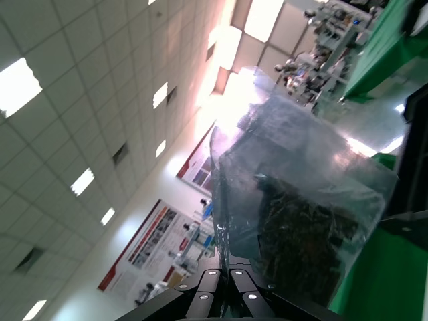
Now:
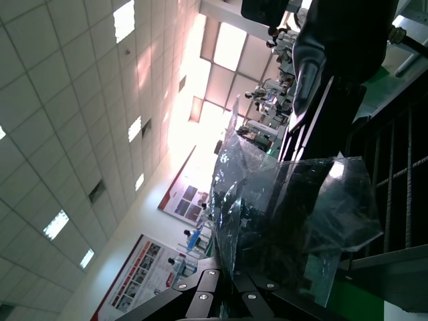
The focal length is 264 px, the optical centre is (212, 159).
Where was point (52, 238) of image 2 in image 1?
[78, 194]
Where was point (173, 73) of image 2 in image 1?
[202, 41]
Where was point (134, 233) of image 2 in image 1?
[152, 197]
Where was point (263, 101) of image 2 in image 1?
[293, 76]
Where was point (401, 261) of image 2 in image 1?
out of view
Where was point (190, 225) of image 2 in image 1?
[206, 194]
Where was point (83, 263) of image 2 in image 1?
[104, 221]
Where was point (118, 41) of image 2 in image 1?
[150, 3]
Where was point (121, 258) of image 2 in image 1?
[139, 219]
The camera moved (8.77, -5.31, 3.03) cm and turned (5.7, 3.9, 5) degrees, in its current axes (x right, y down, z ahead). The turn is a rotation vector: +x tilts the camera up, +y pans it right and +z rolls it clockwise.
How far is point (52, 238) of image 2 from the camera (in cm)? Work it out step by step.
Same point in image 1: (78, 194)
Lens distortion: small
Without the rotation = (78, 194) rotated by (-5.7, -3.9, -5) degrees = (56, 236)
Parallax in x = 56 - 52 = 4 px, too small to triangulate
Depth ~ 513.1 cm
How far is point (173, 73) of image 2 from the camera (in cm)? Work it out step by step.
Same point in image 1: (202, 41)
Lens distortion: small
Without the rotation = (202, 41) rotated by (-5.7, -3.9, -5) degrees = (176, 73)
Parallax in x = 176 - 173 = 3 px, too small to triangulate
Depth ~ 740.2 cm
